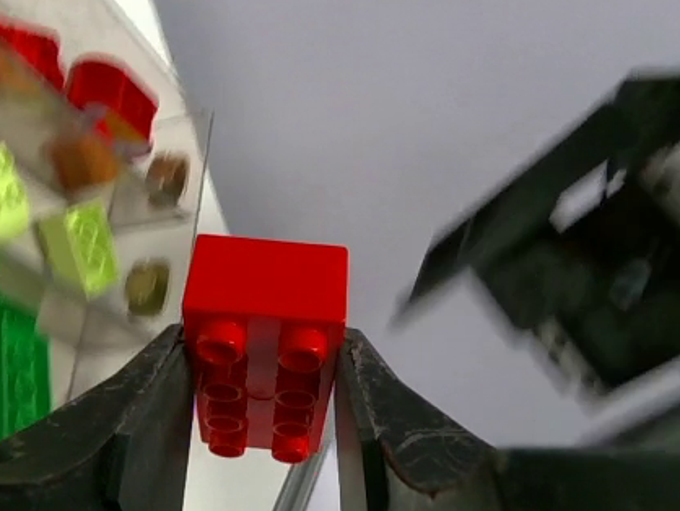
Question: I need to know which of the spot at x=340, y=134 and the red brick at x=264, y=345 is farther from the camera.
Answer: the spot at x=340, y=134

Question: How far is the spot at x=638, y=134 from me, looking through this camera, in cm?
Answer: 25.2 centimeters

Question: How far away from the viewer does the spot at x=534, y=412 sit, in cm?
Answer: 65.6 centimeters

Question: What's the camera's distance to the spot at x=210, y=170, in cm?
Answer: 59.3 centimeters

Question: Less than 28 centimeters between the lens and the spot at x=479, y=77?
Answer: nope

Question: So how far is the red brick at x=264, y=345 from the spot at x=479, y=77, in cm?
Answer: 44.2 centimeters

